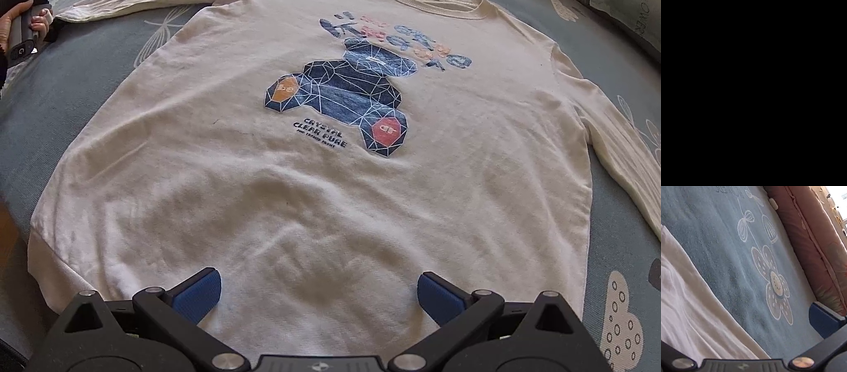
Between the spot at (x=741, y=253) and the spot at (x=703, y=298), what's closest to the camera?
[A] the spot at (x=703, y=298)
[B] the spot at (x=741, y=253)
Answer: [A] the spot at (x=703, y=298)
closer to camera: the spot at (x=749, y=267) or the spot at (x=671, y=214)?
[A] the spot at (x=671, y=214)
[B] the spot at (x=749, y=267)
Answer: [A] the spot at (x=671, y=214)
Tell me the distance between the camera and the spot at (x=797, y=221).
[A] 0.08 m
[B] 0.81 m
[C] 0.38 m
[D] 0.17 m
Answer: [B] 0.81 m
